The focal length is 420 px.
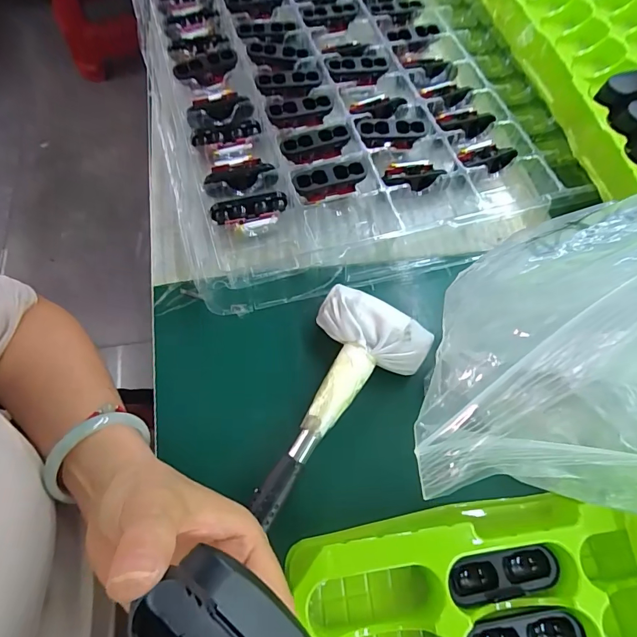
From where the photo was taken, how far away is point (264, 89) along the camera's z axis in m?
0.389

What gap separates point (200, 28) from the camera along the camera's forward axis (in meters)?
0.435

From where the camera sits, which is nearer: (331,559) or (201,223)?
(331,559)

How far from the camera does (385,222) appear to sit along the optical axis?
1.182 feet

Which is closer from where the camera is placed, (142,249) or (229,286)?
(229,286)

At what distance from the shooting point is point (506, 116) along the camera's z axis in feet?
1.222

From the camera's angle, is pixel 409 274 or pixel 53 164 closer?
pixel 409 274

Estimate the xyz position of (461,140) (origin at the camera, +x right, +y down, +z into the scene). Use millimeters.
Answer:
(129, -161, 375)

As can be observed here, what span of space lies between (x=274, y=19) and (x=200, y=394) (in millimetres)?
389

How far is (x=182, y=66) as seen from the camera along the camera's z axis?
39.8 cm

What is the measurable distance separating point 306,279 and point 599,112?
274 mm

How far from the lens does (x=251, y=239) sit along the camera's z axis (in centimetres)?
33.2

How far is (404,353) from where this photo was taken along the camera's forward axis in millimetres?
274

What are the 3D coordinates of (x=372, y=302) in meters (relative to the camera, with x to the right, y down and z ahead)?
(0.037, -0.011, 0.284)

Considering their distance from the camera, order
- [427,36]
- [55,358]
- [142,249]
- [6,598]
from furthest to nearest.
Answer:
[142,249] → [427,36] → [55,358] → [6,598]

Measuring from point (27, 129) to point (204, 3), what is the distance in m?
1.356

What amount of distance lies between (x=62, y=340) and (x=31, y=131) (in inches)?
59.94

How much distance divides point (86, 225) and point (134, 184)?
0.292 metres

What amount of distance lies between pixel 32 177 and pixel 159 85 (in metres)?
1.279

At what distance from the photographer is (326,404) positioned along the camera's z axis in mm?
262

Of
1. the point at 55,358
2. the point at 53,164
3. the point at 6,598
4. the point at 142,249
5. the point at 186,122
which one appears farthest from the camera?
the point at 53,164

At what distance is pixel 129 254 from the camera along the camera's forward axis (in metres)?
1.306

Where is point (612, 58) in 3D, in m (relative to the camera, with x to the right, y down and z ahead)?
(0.268, -0.237, 0.380)
